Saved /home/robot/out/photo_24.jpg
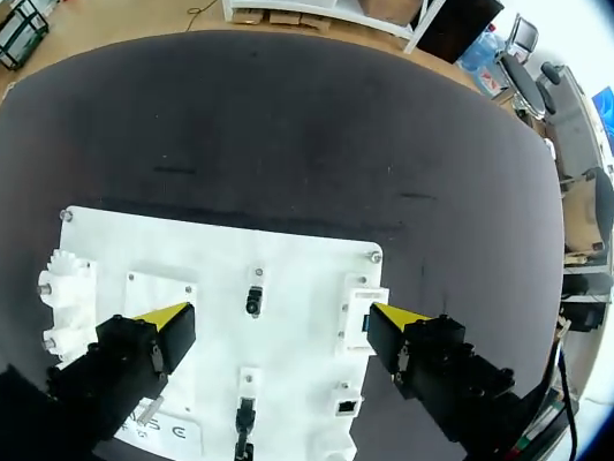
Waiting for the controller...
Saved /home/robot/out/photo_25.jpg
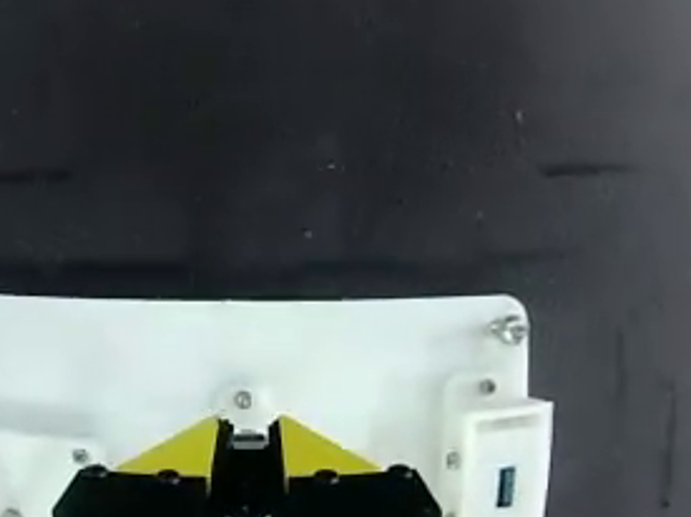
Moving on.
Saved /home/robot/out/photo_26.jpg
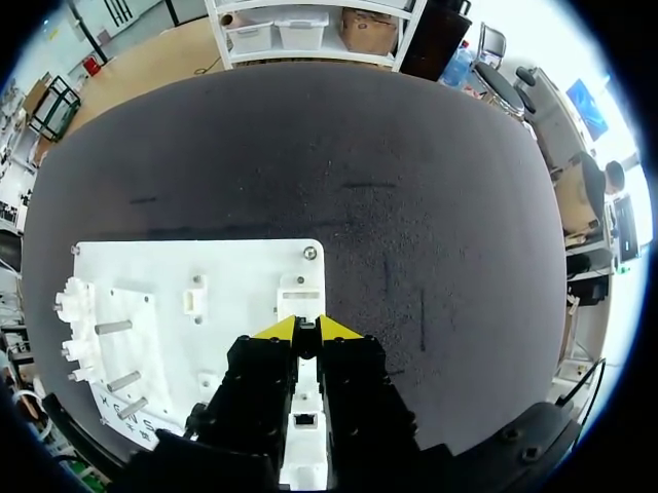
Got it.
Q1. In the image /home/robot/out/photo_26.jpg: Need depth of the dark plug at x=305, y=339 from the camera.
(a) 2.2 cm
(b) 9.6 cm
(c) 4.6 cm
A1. b

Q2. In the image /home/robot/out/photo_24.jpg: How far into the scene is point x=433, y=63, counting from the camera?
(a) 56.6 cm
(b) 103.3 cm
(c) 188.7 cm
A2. b

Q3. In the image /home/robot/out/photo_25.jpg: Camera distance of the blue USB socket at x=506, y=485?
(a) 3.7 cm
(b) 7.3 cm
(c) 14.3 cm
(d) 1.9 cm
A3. c

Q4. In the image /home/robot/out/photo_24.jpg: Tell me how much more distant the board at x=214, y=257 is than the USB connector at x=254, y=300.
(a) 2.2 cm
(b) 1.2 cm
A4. a

